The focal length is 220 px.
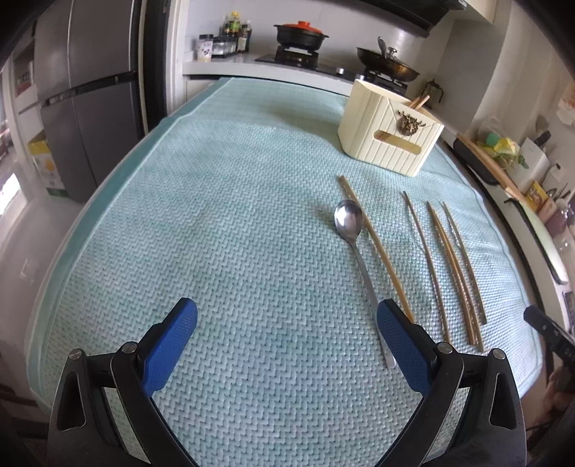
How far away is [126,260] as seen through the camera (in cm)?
17.0

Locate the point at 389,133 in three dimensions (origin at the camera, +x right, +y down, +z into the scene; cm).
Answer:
(17.2, -17.3, 31.0)

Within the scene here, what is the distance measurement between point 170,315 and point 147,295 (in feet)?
0.306

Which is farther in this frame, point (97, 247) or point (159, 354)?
point (97, 247)

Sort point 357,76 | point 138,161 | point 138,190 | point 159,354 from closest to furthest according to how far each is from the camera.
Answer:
point 159,354 < point 138,190 < point 138,161 < point 357,76

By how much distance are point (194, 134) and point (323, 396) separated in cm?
39.0

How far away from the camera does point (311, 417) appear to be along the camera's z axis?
4.79 inches

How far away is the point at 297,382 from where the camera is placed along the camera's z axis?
0.455 ft

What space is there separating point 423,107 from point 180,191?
1277mm

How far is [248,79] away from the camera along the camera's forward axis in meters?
0.604

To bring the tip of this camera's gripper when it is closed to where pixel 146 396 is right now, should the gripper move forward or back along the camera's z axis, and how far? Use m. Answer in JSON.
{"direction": "back", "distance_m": 0.087}

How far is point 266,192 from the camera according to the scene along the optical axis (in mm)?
261

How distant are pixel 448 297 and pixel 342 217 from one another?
170 millimetres

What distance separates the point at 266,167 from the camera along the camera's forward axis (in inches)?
11.65

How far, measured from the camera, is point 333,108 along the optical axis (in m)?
0.536

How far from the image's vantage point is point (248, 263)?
0.649 ft

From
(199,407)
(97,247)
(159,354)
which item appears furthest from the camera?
(97,247)

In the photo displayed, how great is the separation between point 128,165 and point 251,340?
29.2cm

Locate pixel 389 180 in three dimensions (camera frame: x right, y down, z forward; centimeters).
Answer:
(17.4, -9.6, 33.7)

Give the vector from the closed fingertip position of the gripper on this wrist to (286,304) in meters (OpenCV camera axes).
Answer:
(0.001, 0.021, 0.049)

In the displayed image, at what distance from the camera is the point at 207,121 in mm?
346

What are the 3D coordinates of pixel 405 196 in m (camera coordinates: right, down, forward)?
(0.187, -0.065, 0.308)

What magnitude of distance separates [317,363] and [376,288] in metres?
0.097

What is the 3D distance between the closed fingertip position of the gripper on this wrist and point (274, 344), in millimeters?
53

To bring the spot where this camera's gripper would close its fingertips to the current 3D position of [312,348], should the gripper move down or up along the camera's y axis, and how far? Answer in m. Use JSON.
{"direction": "down", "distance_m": 0.051}

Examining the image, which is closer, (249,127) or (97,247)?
(97,247)

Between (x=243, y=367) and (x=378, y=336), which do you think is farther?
(x=378, y=336)
